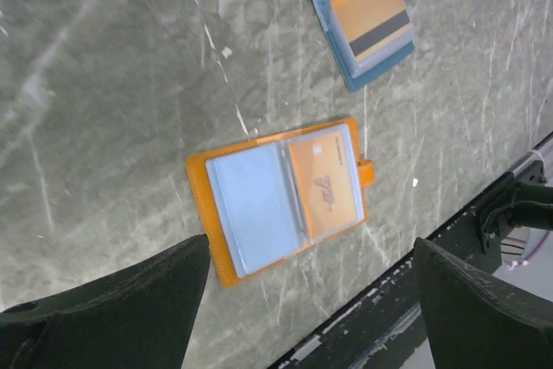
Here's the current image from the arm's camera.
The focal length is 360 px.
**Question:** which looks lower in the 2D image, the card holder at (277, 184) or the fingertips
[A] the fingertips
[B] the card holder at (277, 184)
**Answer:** A

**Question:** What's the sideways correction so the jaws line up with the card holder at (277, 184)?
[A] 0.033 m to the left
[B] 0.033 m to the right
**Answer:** A

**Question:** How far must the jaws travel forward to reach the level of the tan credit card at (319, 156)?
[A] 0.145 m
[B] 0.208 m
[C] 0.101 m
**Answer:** A

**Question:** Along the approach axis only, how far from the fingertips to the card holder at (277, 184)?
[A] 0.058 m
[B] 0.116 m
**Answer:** B

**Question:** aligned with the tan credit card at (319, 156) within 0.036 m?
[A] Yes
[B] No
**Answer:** B

